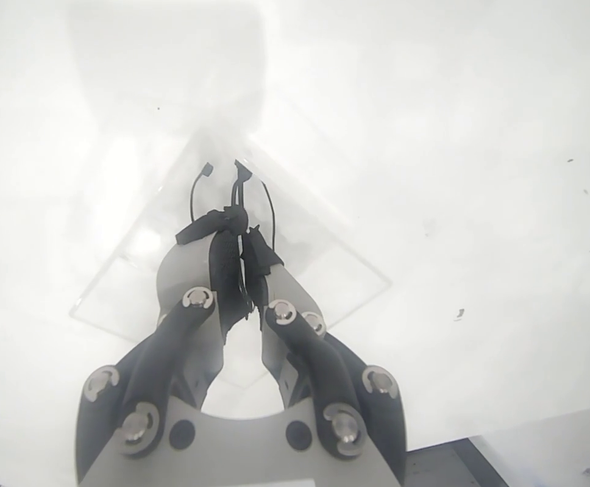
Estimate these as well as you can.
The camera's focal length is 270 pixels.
[INFO] viewer distance to the spot at (110, 272): 13.6 cm
[INFO] the spot at (497, 316) depth: 21.7 cm
[INFO] d_depth(the spot at (253, 355), the spot at (408, 233)): 3.6 cm
[INFO] the spot at (565, 154) farther than the spot at (11, 35) by: 7.6 cm
